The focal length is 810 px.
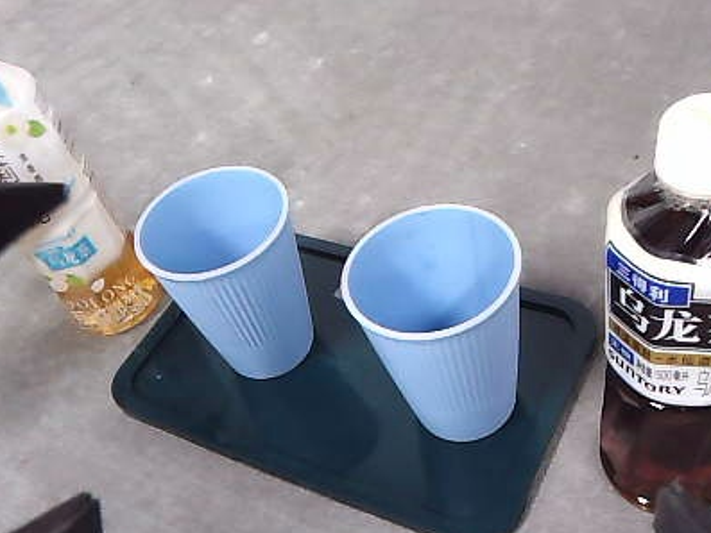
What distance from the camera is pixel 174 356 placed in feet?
1.66

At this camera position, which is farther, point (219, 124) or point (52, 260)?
point (219, 124)

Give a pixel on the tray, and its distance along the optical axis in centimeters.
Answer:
(330, 435), 43.9 centimeters

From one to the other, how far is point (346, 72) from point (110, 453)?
368 mm

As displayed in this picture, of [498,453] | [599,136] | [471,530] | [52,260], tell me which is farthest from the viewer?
[599,136]

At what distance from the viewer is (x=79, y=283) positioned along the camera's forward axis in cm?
49.4

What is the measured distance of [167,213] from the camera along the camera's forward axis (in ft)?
1.46

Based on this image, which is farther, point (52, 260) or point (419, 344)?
point (52, 260)

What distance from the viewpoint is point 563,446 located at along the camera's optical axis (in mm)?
409

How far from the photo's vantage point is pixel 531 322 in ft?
1.52

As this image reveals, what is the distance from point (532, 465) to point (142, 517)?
0.21 m

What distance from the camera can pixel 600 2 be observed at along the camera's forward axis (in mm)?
666

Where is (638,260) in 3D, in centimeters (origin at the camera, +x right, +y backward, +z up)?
(9.4, -26.6, 0.2)

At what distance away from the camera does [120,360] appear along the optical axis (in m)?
0.52

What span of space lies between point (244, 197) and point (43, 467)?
0.20 metres

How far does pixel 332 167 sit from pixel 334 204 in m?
0.04

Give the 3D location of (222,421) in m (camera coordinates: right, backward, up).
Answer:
(-0.076, -0.462, -0.089)

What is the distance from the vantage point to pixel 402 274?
1.342 ft
